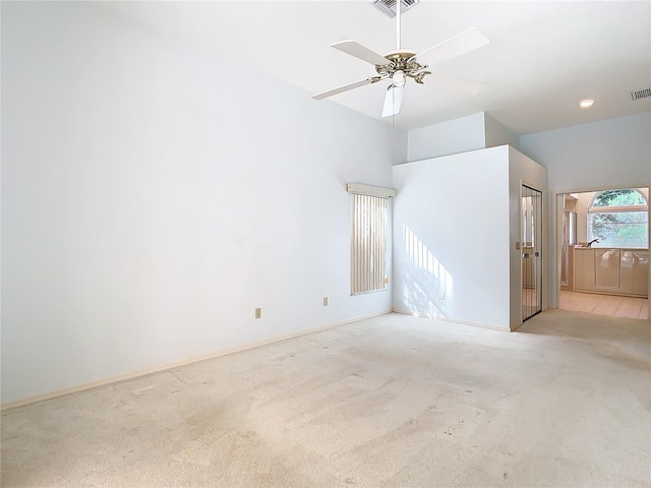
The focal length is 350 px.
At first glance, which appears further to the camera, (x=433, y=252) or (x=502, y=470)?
(x=433, y=252)

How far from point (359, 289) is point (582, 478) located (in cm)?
348

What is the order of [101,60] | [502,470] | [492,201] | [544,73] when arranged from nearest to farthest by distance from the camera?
1. [502,470]
2. [101,60]
3. [544,73]
4. [492,201]

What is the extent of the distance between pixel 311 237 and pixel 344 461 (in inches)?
113

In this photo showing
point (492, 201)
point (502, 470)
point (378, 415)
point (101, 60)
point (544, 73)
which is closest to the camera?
point (502, 470)

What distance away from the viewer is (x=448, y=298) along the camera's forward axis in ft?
16.4

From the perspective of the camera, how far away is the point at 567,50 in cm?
336

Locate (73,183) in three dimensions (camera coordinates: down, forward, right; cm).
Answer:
(-46, 267, -193)

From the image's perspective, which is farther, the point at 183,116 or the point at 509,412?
the point at 183,116

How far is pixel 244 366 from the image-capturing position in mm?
3209

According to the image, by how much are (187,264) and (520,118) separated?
519cm

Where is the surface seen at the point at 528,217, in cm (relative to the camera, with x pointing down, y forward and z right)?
(-41, 531, 309)

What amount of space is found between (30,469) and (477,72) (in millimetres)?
4843

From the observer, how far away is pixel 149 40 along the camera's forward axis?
3.04 m

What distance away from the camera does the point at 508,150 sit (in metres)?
4.45

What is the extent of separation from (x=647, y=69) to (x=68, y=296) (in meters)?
6.02

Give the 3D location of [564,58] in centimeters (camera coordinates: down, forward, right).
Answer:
(-188, 352, 241)

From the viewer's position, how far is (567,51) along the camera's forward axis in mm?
3381

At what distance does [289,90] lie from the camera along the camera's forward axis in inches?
162

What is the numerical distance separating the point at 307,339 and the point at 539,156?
5075 millimetres

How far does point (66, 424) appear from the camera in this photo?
2.21m

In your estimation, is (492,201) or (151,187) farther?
(492,201)

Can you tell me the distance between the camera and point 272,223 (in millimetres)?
3971
